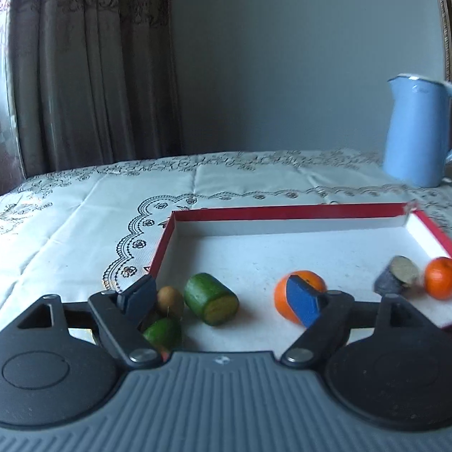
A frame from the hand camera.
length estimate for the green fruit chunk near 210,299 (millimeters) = 46
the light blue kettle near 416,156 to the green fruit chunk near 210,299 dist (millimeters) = 501
